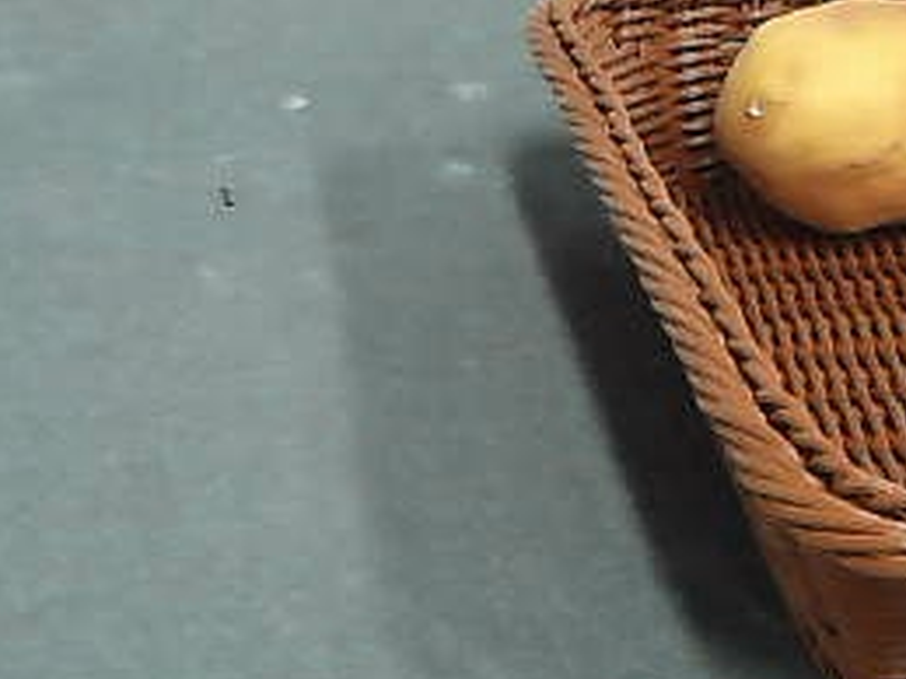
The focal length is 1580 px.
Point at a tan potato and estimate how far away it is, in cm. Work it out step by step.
Pixel: (865, 110)
Edge pixels: (838, 232), (889, 0)
Span in the image = sqrt((889 - 838)^2 + (232 - 0)^2) = 238 px
Physical span: about 6.3 cm
Distance = focal length * physical span / span in the image = 1580 * 6.3 / 238 = 41.8 cm
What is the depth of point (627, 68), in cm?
47.2
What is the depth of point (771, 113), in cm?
41.3
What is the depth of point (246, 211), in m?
0.49
